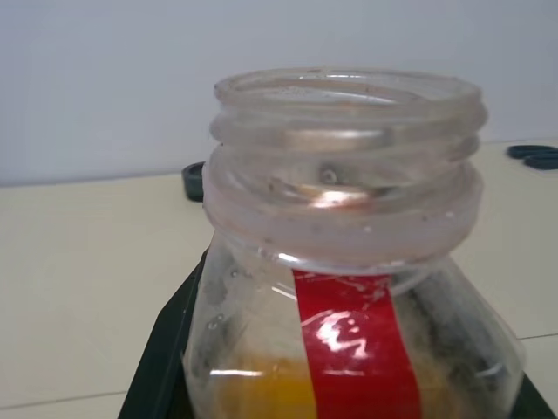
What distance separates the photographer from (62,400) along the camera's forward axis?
224 millimetres

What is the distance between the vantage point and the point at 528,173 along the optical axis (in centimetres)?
48.9

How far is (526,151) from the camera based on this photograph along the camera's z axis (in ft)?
1.706

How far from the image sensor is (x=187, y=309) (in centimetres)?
7.1

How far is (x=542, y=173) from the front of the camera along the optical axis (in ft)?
1.603

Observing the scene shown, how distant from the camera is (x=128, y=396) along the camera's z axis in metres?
0.058

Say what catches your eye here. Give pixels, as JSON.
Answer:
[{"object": "bottle", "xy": [348, 288]}]
